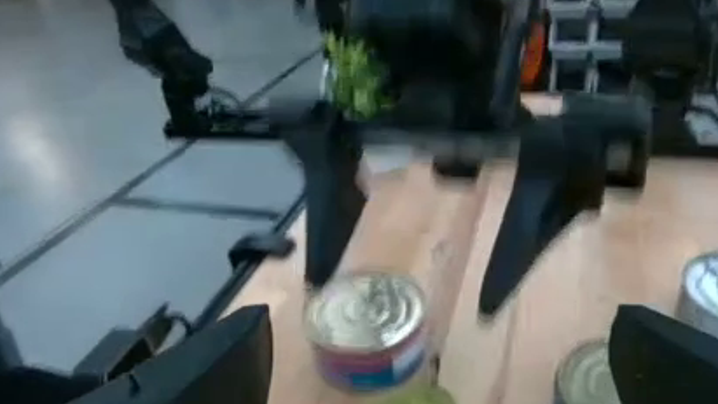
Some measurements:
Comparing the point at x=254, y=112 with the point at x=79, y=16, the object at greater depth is the point at x=79, y=16.
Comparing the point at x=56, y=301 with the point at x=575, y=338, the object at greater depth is the point at x=56, y=301.
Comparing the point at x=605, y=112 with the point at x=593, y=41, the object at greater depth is the point at x=593, y=41.
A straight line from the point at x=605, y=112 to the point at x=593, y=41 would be 200 cm long.
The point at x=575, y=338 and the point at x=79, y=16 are 617 cm apart.
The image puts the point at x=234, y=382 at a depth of 8 cm.
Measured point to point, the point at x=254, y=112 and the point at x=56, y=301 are 160 cm apart.
